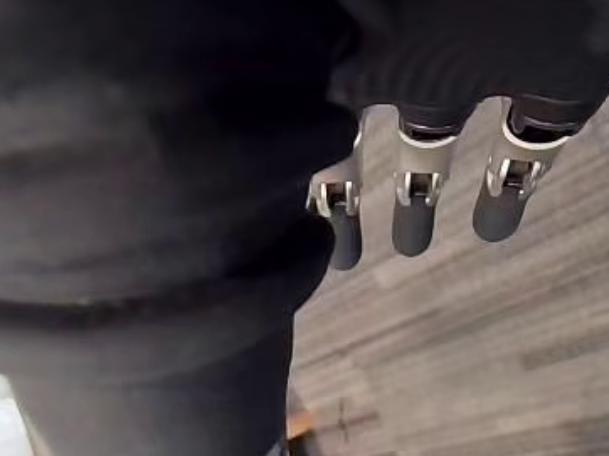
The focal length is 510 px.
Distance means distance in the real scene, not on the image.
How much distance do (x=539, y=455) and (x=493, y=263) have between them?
25.2 cm

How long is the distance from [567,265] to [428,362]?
0.809 ft

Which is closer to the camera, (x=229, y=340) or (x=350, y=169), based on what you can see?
(x=229, y=340)

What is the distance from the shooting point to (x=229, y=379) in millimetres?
65

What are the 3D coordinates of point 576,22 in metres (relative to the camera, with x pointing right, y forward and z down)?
(0.039, 0.073, -0.029)

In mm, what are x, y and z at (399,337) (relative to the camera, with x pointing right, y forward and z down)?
(143, 736, 164)

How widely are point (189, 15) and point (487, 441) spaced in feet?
2.374

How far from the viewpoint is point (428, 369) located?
0.705 m

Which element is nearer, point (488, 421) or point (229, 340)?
point (229, 340)

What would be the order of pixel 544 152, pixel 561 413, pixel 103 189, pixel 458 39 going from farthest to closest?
pixel 561 413 → pixel 544 152 → pixel 458 39 → pixel 103 189

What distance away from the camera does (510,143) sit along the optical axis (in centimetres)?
13.5

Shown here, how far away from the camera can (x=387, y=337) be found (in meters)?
0.753

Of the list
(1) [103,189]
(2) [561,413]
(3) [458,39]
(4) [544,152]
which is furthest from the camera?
(2) [561,413]

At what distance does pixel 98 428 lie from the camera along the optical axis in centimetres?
6.4

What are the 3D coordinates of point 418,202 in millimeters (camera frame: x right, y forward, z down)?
(42, 183, -9)

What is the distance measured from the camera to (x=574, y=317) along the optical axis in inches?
21.68

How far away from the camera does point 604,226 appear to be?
52.1 centimetres

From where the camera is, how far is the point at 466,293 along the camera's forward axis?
2.127 feet

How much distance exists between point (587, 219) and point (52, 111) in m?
0.590

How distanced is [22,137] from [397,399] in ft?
2.540

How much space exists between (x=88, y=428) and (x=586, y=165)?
0.579 meters

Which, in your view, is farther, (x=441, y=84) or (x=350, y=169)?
(x=350, y=169)

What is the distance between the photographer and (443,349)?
0.684m
